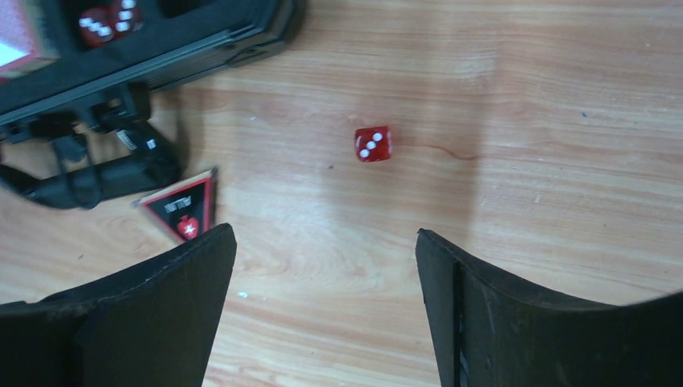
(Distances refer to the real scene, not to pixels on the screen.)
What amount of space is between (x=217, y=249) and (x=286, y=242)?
9.3 cm

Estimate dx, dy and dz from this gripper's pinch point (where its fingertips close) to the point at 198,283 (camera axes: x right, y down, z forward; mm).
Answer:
(-40, 12, -37)

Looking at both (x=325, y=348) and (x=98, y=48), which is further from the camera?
(x=325, y=348)

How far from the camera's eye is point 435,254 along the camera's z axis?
11.8 centimetres

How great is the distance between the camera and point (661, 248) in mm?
171

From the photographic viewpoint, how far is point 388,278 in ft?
0.69

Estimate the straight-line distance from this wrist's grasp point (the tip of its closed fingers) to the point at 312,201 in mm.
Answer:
63

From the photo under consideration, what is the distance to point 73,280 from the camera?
0.28 meters

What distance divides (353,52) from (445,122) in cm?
6.2

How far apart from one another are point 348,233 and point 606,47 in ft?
0.52

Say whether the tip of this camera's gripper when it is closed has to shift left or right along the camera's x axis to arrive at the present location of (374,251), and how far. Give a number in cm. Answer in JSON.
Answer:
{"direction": "right", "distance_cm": 2.8}

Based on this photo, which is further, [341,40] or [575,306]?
[341,40]

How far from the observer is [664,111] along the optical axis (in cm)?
15.8

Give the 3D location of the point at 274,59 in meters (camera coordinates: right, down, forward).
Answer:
(-0.036, -0.076, 0.197)

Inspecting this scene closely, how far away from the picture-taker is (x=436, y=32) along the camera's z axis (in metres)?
0.17

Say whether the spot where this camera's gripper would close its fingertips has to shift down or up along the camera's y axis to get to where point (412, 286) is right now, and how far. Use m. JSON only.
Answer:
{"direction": "down", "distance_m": 0.039}

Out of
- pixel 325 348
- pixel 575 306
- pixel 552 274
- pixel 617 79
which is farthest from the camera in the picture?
pixel 325 348

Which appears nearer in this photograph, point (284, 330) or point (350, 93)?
point (350, 93)

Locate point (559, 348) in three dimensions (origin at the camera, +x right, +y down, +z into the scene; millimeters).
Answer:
(34, 24, 53)

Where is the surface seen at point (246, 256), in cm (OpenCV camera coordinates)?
(-6.2, 4.4, 23.1)

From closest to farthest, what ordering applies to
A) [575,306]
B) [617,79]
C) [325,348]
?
[575,306] < [617,79] < [325,348]

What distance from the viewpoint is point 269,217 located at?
220 mm

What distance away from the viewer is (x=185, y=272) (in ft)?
0.34

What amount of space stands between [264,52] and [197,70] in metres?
0.04

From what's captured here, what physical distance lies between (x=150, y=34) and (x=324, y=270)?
15.7 cm

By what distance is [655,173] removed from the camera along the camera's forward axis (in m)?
0.16

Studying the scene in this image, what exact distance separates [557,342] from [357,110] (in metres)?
0.16
